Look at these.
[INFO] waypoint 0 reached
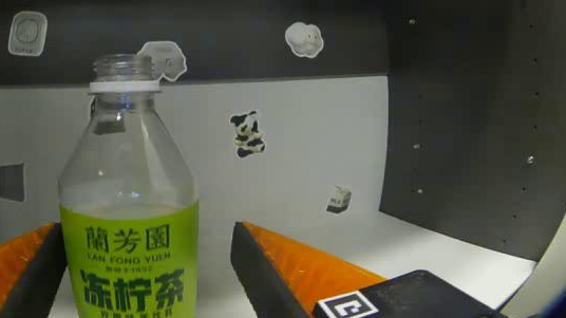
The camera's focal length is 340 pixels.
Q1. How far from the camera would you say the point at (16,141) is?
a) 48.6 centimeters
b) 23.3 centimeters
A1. b

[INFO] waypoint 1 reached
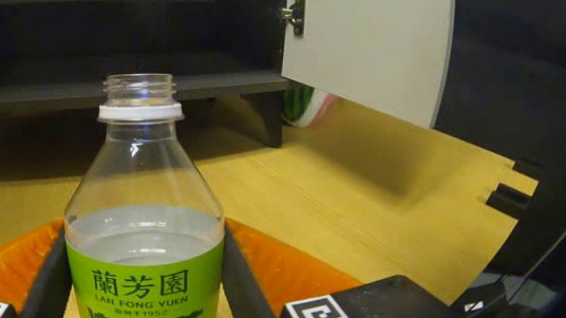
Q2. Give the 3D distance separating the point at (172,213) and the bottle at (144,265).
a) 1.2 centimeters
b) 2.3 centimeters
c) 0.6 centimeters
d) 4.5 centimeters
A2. b

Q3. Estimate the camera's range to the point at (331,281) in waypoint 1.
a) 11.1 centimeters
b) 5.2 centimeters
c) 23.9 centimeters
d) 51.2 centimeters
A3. a

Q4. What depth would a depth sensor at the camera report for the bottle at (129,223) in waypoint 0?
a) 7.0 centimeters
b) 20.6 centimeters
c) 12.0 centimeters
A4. c

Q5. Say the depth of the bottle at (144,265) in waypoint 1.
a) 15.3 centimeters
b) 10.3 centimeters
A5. b

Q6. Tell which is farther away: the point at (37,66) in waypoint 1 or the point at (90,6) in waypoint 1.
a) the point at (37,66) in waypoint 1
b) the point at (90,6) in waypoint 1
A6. b

